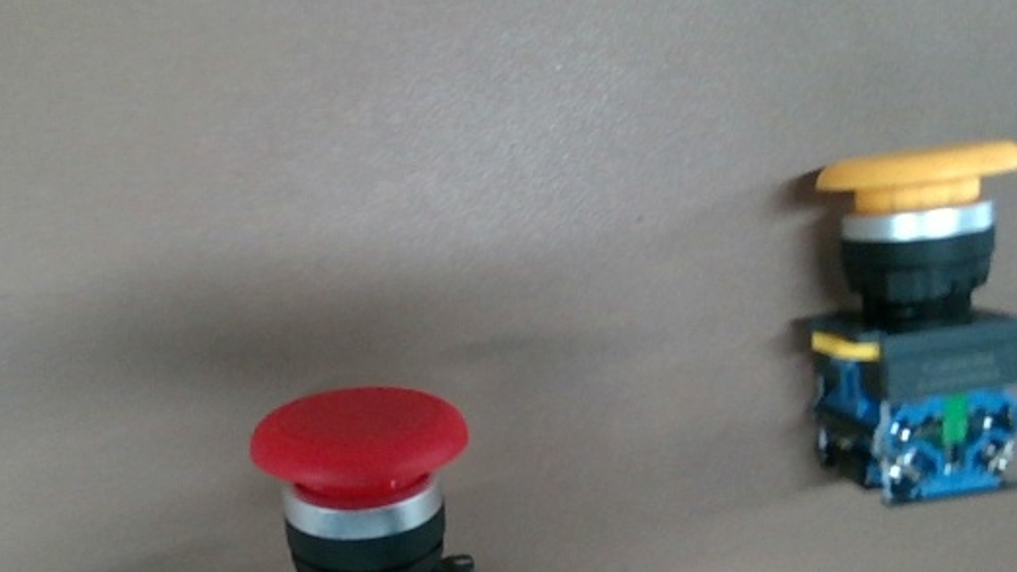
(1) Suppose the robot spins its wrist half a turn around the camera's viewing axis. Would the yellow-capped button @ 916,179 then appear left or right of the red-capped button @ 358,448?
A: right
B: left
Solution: B
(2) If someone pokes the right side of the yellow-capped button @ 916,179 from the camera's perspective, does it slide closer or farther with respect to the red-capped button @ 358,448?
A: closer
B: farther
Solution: A
